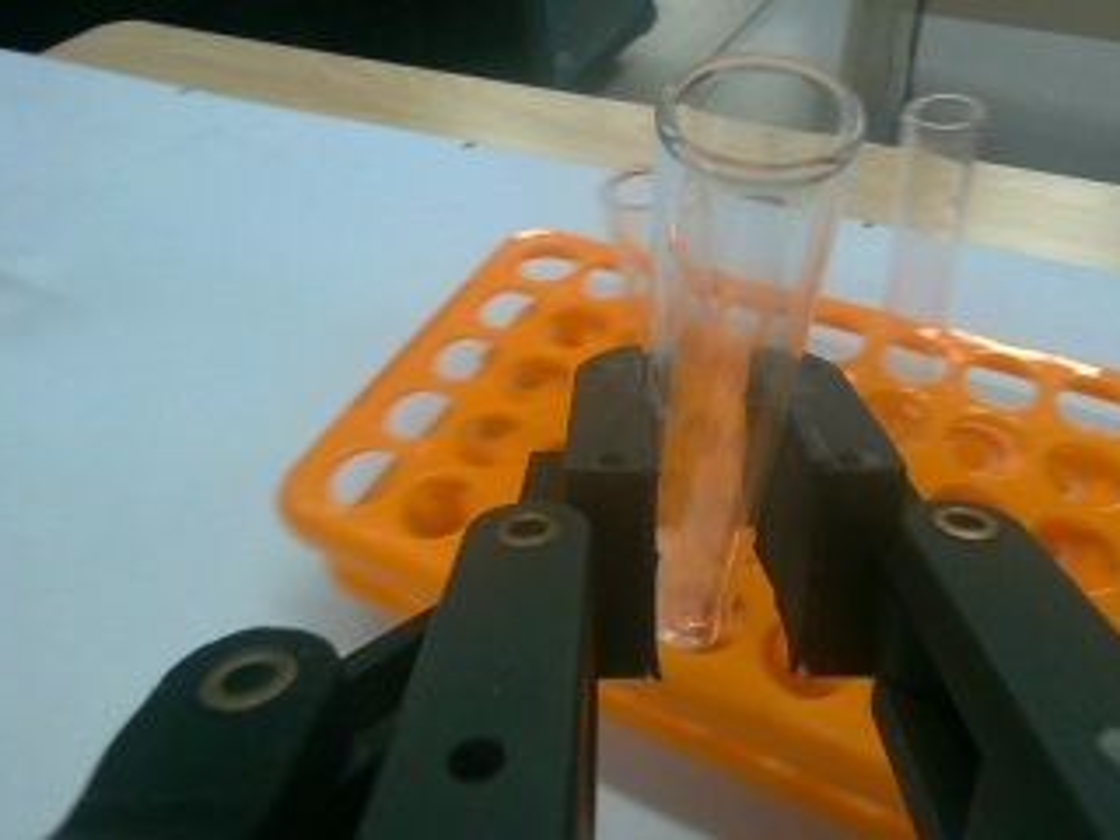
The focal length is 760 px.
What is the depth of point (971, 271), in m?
0.299
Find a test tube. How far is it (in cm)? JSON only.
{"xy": [943, 120], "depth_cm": 15.2}
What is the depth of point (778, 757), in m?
0.152
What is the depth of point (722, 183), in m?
0.060
